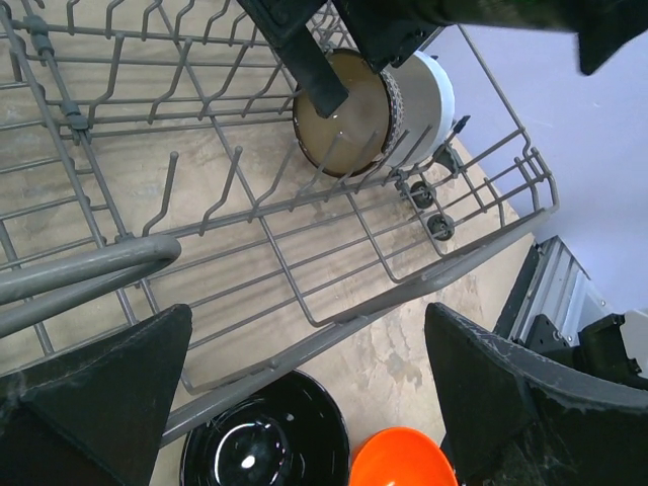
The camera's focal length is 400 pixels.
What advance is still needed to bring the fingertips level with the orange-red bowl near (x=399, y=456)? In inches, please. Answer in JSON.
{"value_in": 0.2}
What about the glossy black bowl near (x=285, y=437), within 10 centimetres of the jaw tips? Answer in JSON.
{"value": false}
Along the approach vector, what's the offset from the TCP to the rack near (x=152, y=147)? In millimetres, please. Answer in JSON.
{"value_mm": 216}
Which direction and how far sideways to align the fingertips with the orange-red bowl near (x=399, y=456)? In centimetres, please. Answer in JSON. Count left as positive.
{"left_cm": -6.5}
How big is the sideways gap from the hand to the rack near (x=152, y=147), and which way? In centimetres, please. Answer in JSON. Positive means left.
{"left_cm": 14.6}
